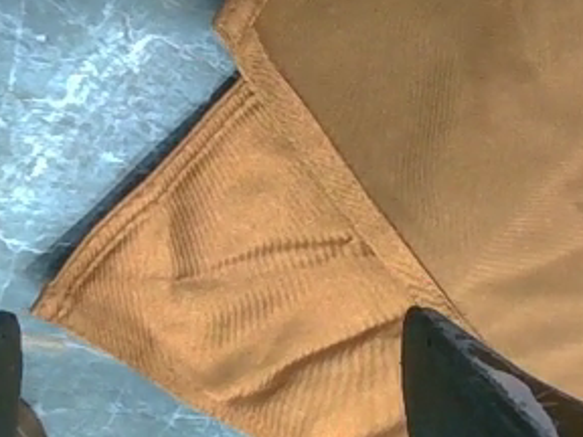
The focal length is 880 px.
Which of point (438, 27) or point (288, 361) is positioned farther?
point (288, 361)

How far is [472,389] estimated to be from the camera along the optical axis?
0.109 m

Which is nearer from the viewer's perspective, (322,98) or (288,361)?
(322,98)

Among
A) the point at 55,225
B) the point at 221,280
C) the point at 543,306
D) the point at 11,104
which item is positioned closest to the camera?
the point at 11,104

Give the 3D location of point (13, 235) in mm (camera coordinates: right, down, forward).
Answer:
(-67, 4, 204)

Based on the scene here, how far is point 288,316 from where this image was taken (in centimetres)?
24.5

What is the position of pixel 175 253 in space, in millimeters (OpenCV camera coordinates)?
(-30, 9, 220)

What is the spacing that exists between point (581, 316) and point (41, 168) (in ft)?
0.577

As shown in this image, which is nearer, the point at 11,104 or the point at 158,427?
the point at 11,104

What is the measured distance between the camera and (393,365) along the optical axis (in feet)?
0.881

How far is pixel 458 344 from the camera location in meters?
0.125

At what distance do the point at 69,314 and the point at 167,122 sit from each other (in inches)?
2.18

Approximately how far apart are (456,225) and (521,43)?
0.174 feet

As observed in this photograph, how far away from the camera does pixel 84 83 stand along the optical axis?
0.189m

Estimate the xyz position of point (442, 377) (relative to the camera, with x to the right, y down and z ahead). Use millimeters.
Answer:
(20, 22, 123)

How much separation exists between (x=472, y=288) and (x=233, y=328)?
7.2 centimetres

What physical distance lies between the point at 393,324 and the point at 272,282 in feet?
0.143

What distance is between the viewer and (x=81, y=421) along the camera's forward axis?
0.798 ft

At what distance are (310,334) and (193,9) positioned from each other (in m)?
0.104

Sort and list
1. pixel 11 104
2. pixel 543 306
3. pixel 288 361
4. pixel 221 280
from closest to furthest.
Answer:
pixel 11 104 < pixel 221 280 < pixel 288 361 < pixel 543 306

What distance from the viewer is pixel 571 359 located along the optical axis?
0.292 metres

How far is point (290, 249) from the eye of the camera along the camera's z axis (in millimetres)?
231

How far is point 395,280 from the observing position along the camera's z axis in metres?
0.249
